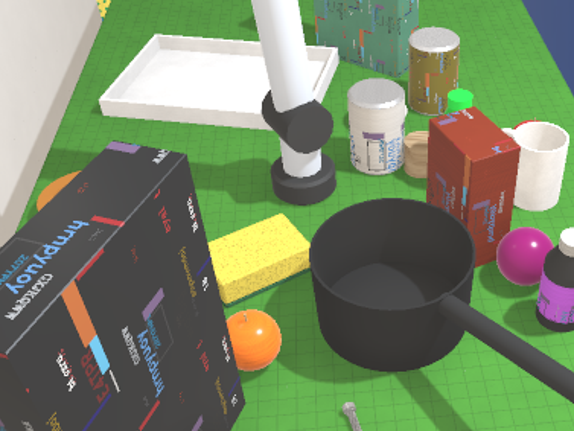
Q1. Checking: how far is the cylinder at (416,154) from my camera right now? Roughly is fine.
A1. Around 0.97m.

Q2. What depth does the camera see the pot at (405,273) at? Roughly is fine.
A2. Around 0.85m.

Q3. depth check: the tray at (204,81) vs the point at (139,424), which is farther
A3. The tray at (204,81).

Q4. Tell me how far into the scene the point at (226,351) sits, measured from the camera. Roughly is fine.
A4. Around 0.67m.

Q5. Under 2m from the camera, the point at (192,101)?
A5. Yes.

